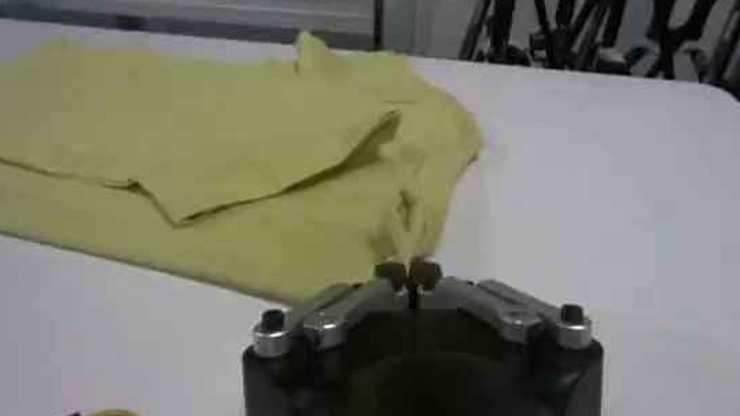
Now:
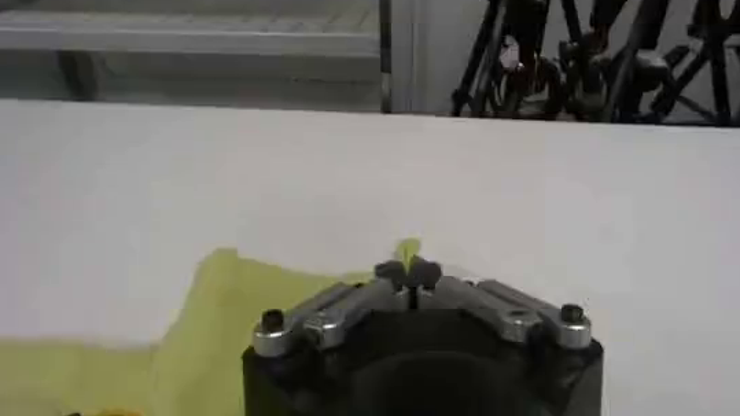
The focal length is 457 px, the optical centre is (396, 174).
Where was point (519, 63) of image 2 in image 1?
[491, 48]
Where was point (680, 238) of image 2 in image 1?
[497, 113]
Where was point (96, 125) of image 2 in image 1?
[163, 45]
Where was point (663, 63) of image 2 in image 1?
[622, 59]
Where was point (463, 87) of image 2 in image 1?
hidden
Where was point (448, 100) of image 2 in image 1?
hidden
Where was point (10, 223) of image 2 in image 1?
[118, 82]
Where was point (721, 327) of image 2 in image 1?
[488, 142]
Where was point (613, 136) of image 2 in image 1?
[494, 71]
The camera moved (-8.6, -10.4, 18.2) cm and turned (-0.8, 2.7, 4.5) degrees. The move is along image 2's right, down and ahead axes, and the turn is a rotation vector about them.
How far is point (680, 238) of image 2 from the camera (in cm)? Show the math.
In image 1: (497, 113)
Lens distortion: small
With the camera's turn undone = (497, 113) rotated by (0.8, -2.7, -4.5) degrees = (470, 100)
Disparity in x = 470 - 680 = -210 px
Pixels from centre = 470 - 396 = 74 px
Depth = (focal length * move right - pixels from centre * move ahead) / disparity = (457 * (-8.6) - 74 * 18.2) / (-210) = (-3930.2 - 1346.8) / (-210) = -5277 / (-210) = 25.1 cm
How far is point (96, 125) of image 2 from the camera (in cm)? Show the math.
In image 1: (163, 45)
Lens distortion: small
With the camera's turn undone = (163, 45) rotated by (0.8, -2.7, -4.5) degrees = (124, 55)
Disparity in y = 55 - 125 = -70 px
Pixels from centre = 55 - 174 = -119 px
Depth = (focal length * move down - pixels from centre * move ahead) / disparity = (457 * (-10.4) - (-119) * 18.2) / (-70) = (-4752.8 - (-2165.8)) / (-70) = -2587 / (-70) = 37.0 cm
